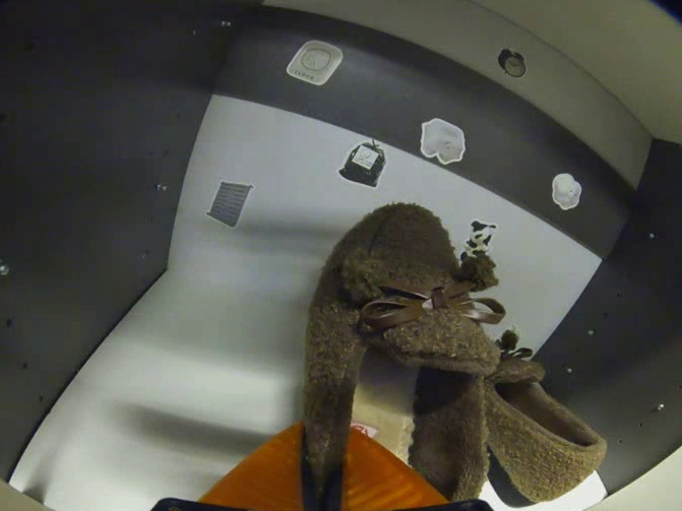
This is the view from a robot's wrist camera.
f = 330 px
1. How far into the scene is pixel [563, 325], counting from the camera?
Approx. 35.8 cm
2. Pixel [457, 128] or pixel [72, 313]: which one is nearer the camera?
Pixel [72, 313]
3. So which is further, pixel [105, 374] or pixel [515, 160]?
Pixel [515, 160]
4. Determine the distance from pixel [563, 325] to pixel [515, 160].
Approx. 26.3 cm
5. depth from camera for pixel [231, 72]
Approx. 21.8 cm
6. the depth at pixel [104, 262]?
Approx. 15.8 cm
